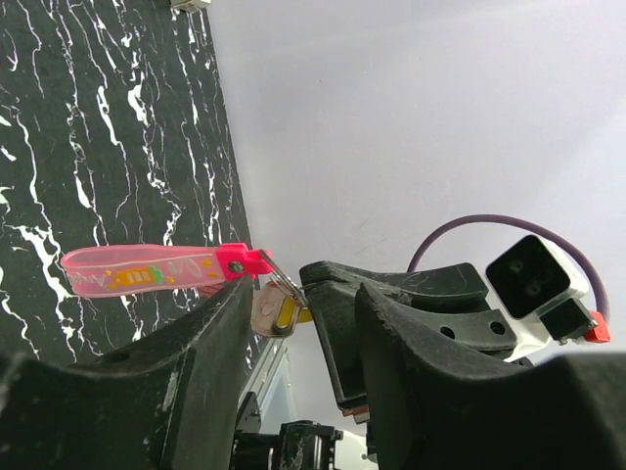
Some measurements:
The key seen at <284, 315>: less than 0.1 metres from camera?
no

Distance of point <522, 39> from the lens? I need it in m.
0.551 metres from the camera.

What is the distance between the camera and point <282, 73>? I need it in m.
0.622 metres, roughly.

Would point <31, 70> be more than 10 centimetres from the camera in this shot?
yes

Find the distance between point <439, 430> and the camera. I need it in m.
Its depth is about 0.059 metres.

